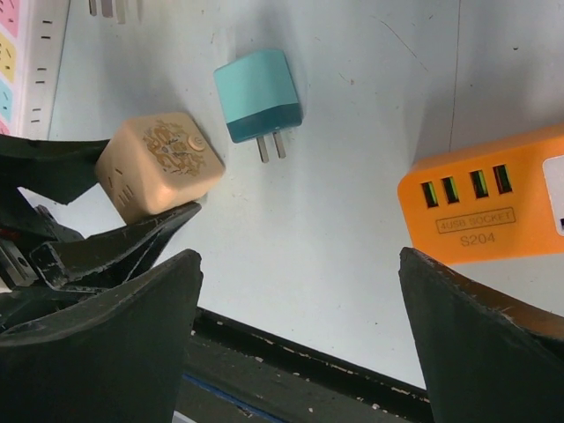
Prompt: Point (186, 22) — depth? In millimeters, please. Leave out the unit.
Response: 255

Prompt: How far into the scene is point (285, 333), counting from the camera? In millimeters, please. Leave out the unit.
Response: 298

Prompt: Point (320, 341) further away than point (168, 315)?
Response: Yes.

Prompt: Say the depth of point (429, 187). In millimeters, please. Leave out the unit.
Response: 174

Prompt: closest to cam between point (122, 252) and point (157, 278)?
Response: point (157, 278)

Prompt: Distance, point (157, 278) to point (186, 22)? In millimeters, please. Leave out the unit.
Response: 206

